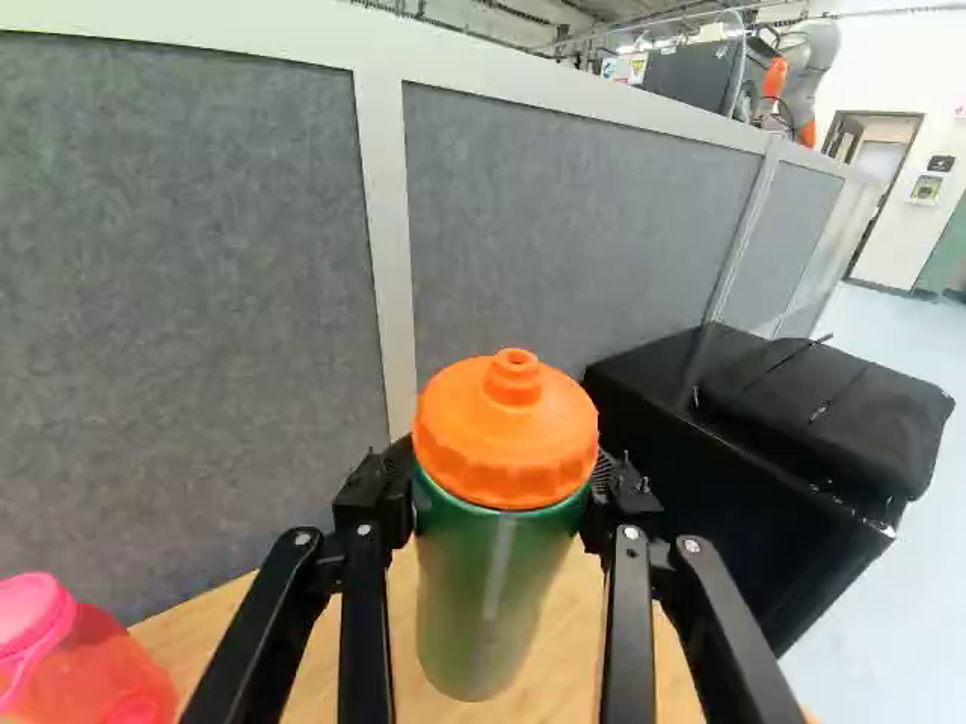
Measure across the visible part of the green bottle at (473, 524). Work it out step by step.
Real span ≈ 6.2 cm
Opposite edges: (416, 526), (579, 523)
Span in the image = √((579 - 416)² + (526 - 523)²) = 163 px
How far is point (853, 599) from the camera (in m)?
1.034
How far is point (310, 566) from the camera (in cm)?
11.3
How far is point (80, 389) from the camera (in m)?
0.264
